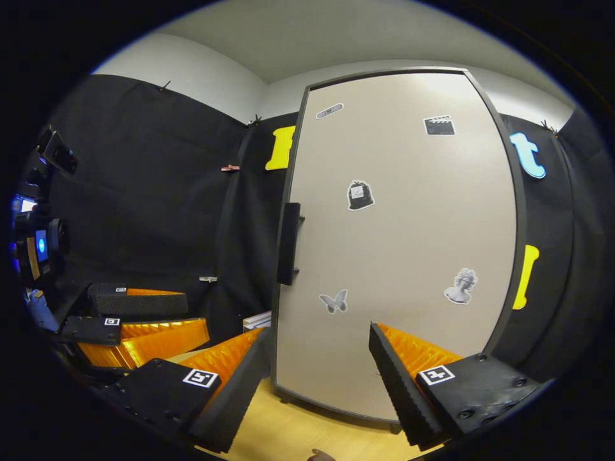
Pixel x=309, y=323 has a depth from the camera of 12.4 inches.
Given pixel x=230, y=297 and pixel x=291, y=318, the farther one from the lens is pixel x=230, y=297.
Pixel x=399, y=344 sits 3.8 inches from the camera.
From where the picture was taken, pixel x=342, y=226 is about 11.8 inches away.
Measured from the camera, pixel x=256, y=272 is 40.7 inches away.
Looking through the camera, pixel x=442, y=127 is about 8.2 inches away.
